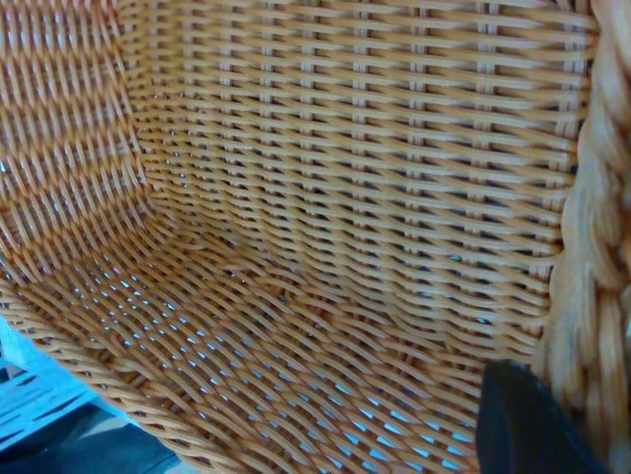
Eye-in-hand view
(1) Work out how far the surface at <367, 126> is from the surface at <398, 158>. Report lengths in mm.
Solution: approx 20mm
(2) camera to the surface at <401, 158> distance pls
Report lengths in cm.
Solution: The camera is 26cm from the surface at <401, 158>.
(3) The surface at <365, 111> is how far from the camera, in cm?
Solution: Maybe 26cm.
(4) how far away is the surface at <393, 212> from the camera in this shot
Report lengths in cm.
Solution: Its depth is about 26cm.
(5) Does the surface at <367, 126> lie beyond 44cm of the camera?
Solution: no
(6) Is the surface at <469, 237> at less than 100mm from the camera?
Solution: no
